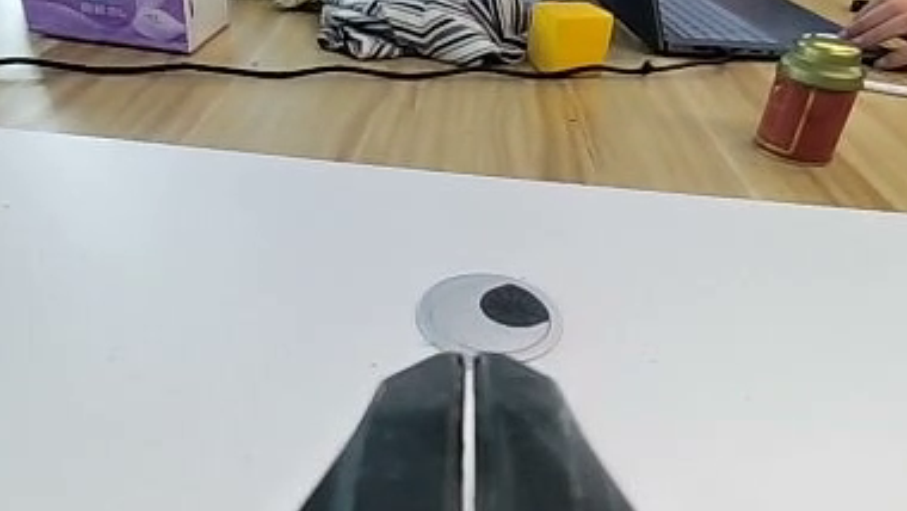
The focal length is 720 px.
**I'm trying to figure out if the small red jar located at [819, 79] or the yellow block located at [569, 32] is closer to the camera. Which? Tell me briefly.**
Should be the small red jar.

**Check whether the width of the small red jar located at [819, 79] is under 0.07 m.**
Yes.

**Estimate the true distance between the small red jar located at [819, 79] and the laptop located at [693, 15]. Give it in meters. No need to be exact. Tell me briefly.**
Looks like 0.31 m.

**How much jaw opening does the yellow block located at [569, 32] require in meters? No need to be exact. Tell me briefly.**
It's about 0.06 m across.

